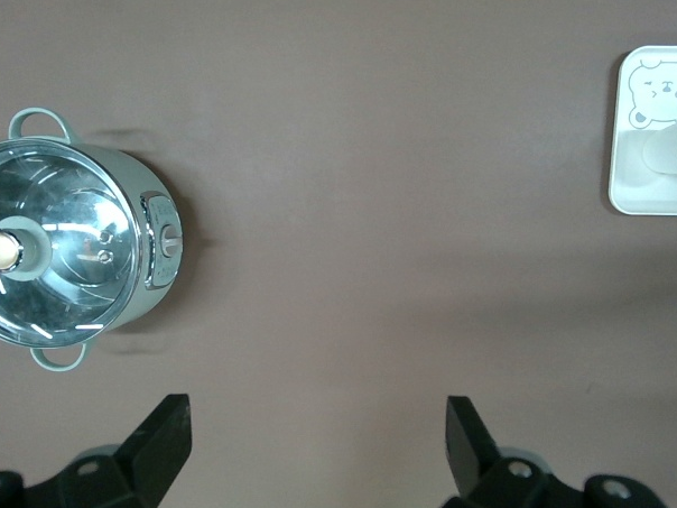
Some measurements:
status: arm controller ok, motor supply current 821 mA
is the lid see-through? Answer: yes, you can see through the lid.
Quick one: depth of pixel (x=327, y=301)? Answer: approx. 24.6 inches
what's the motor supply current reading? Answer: 821 mA
Let me know the depth of the grey-green pot seen at (x=73, y=256). Answer: approx. 22.4 inches
Depth of pixel (x=348, y=259) from the viewer? Answer: approx. 24.3 inches
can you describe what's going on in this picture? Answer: a pale electric-looking pot sits at the left edge, and part of a white tray shows at the upper right. two black gripper fingers reach in from the bottom, with nothing between them.
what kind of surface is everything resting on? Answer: it's a plain, smooth greyish-brown surface.
